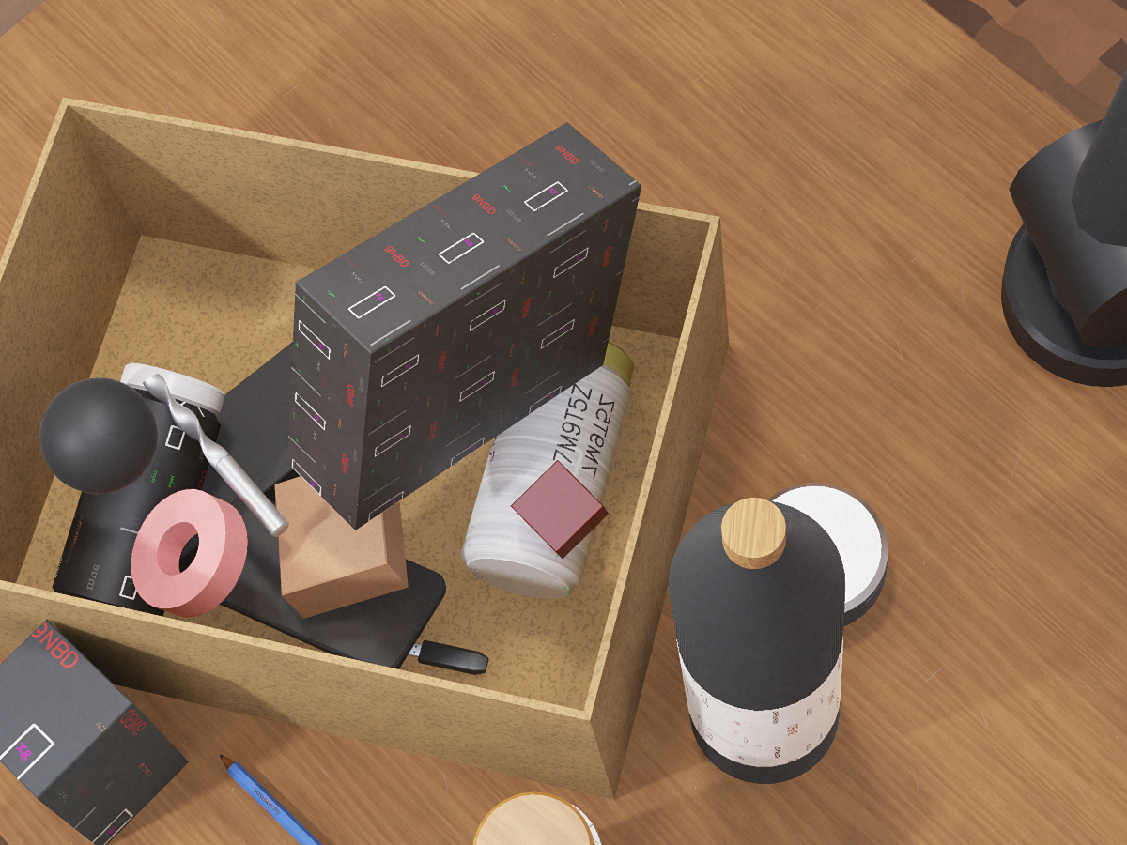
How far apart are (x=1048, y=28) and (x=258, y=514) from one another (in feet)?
4.124

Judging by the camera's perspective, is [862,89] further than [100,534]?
Yes

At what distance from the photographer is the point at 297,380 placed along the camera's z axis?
125.1cm

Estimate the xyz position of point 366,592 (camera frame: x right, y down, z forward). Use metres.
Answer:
(-0.114, 0.099, 1.351)

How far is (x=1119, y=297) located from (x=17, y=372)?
646 millimetres

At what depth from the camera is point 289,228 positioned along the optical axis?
1465 millimetres

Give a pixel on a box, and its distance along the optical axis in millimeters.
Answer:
(79, 738), 1272 millimeters

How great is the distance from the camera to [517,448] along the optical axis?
1.372m

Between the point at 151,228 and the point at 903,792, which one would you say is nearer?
the point at 903,792

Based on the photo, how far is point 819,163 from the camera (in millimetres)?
1511

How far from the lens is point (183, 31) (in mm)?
1598

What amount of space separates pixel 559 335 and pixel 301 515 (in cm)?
19.0

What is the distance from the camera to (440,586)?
4.490ft

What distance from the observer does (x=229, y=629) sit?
1421mm

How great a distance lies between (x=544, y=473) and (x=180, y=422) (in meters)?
0.218

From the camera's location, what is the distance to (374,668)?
1227mm

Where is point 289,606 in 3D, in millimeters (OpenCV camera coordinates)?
(-161, 109, 1371)
